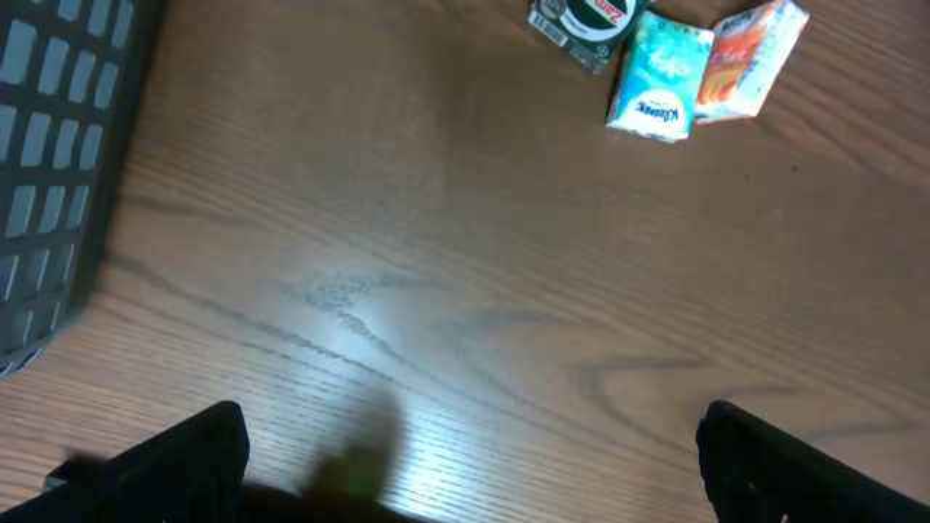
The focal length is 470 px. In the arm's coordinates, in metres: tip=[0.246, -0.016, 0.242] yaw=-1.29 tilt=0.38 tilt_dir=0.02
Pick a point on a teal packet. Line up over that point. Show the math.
Teal packet: at (663, 67)
Going straight down, the gripper lands at: (429, 276)
Error right in the picture: about 0.153 m
Error up in the picture: about 0.145 m
Picture right, in the arm's axes = (cos(yaw), sin(yaw)) = (cos(-1.29), sin(-1.29)) = (0.277, -0.961)
Picture up, in the arm's axes = (-sin(yaw), cos(yaw)) = (0.961, 0.277)
Move = error right * picture right + error up * picture up = 0.153 * (0.277, -0.961) + 0.145 * (0.961, 0.277) = (0.182, -0.107) m
Goal = tip + move = (0.246, -0.016) + (0.182, -0.107) = (0.428, -0.123) m
Length of the move = sqrt(0.182^2 + (-0.107)^2) = 0.211 m
Lined up before moving (within 0.02 m)? 0.211 >= 0.02, so no
